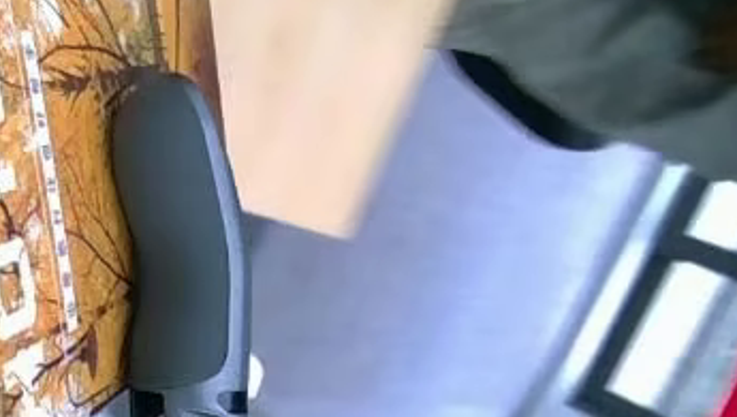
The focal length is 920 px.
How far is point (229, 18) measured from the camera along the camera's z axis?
47.7 centimetres

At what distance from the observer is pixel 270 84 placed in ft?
1.706

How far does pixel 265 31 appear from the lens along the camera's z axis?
0.501 meters

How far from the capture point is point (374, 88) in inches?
23.37
